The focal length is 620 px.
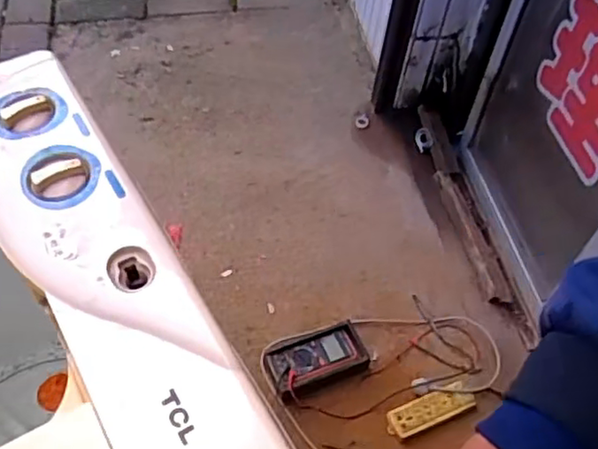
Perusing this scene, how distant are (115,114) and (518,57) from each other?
3.780 feet

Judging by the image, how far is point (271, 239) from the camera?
1.578 m

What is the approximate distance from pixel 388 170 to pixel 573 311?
4.743 feet

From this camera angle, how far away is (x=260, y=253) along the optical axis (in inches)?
60.82

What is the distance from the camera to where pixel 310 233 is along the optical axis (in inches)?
63.34

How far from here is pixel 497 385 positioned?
1338 millimetres

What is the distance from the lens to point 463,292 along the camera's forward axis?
1538 mm

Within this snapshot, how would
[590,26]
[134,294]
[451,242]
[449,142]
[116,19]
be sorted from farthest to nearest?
[116,19] > [449,142] > [451,242] > [590,26] > [134,294]

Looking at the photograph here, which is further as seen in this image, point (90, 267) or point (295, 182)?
point (295, 182)

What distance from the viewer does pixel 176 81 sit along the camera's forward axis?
200.4 centimetres

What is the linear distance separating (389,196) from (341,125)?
0.352 meters

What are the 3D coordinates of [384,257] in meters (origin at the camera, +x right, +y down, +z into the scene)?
(0.213, 0.083, 1.561)

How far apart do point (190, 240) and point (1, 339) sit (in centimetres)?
62.3

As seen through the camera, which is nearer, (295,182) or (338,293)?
(338,293)

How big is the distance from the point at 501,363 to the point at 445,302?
0.190 metres

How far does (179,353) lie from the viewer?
0.441 meters

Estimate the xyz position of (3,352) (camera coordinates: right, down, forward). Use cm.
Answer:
(-47.5, 20.5, 100.4)

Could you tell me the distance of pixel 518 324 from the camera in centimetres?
150.7

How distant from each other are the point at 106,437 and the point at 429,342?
1.104 meters

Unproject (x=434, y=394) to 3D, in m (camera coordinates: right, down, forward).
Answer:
(0.284, 0.356, 1.306)

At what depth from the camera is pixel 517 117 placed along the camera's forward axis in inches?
67.65

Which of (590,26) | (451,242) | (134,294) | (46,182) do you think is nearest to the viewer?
(134,294)

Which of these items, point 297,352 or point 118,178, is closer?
point 118,178
